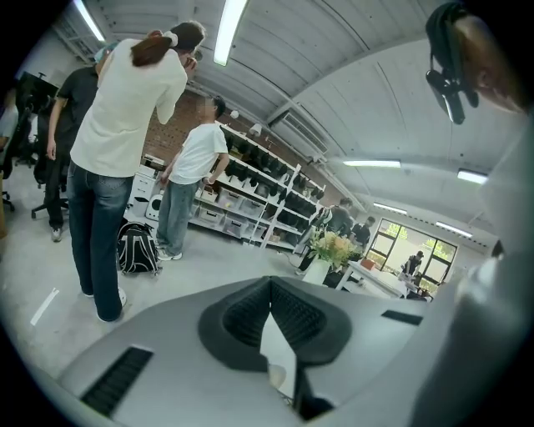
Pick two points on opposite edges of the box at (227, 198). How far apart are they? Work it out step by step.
Actual size ≈ 40.4 cm
Edges: (218, 195), (240, 204)
Size in the image = √((240 − 218)² + (204 − 195)²) = 24 px
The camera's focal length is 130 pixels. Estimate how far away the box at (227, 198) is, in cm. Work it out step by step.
Distance = focal length × actual size / size in the image = 130 × 40.4 / 24 = 218.8 cm
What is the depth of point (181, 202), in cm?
103.1
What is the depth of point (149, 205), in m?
1.523
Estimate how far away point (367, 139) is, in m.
1.798
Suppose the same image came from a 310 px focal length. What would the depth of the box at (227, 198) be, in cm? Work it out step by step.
Distance = focal length × actual size / size in the image = 310 × 40.4 / 24 = 521.8 cm
